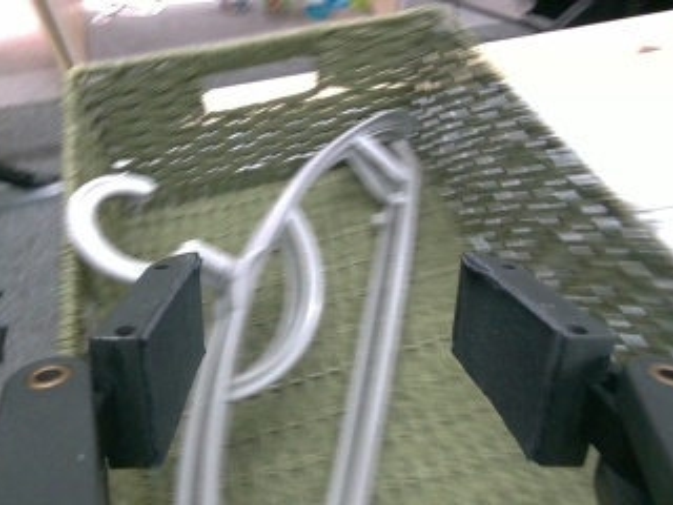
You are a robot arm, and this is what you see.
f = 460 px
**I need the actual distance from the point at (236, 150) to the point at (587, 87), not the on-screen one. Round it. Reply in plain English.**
Just about 37 centimetres.

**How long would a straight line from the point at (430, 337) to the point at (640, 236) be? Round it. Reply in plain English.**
~13 centimetres

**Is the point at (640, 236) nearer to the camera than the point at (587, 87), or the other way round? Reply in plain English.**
The point at (640, 236) is nearer.

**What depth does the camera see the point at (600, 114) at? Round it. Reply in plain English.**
Its depth is about 46 centimetres.

